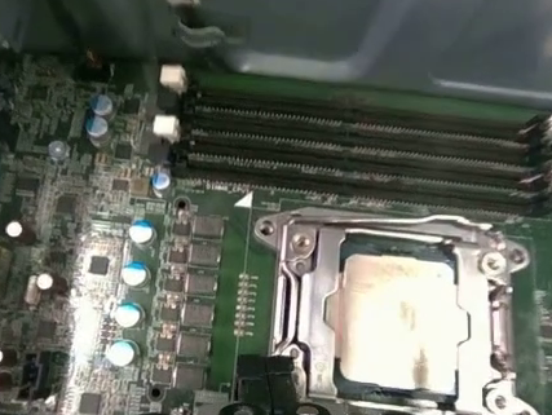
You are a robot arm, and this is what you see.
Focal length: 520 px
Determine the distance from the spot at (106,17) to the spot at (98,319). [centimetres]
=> approximately 10.6 centimetres
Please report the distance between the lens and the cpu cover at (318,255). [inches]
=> approximately 7.3 inches
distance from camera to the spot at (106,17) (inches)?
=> approximately 6.8 inches
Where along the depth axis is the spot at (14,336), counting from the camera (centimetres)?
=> approximately 17.1 centimetres
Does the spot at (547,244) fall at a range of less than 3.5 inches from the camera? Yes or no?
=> no
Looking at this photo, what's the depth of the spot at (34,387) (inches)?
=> approximately 6.3 inches
